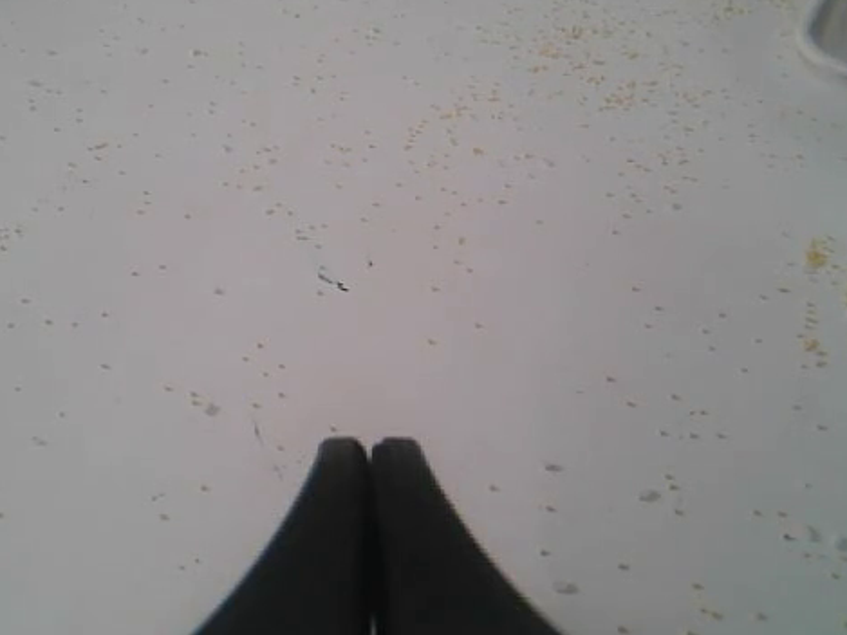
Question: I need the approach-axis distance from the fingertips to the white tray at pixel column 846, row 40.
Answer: about 33.6 cm

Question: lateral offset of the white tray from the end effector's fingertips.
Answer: right 23.1 cm

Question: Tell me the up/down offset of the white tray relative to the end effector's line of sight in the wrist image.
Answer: up 2.3 cm

